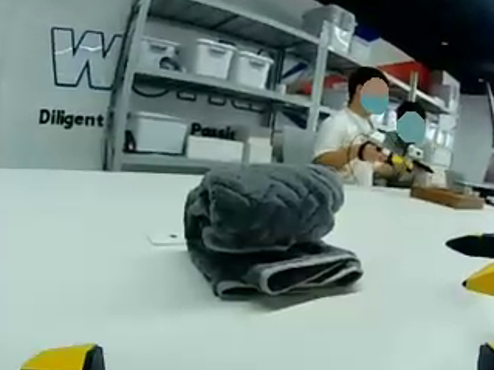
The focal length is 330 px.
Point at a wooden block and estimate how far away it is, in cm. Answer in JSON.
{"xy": [440, 197], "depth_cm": 126.9}
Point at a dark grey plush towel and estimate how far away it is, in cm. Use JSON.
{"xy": [257, 220], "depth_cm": 25.2}
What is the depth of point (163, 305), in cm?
22.7
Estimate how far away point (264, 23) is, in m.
2.226
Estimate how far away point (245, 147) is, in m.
2.648
